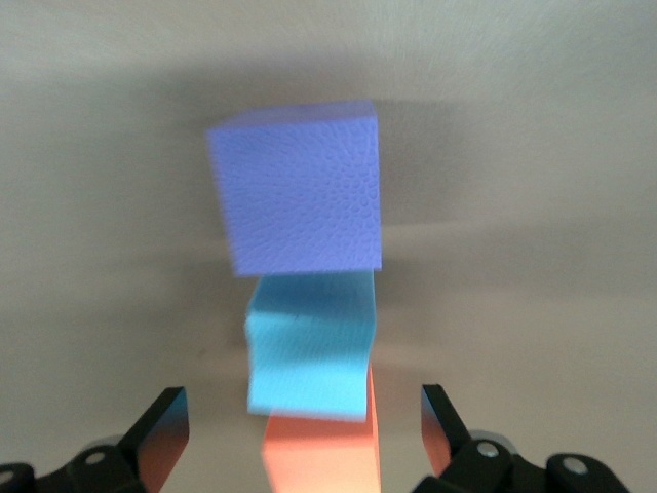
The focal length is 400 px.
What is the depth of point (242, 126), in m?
0.15
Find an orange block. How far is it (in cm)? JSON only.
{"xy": [320, 453], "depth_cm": 22.2}
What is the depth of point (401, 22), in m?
0.18
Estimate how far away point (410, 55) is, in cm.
18.4
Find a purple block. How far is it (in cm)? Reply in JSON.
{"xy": [298, 190], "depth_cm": 15.5}
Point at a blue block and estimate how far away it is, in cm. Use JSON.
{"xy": [308, 354], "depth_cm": 17.5}
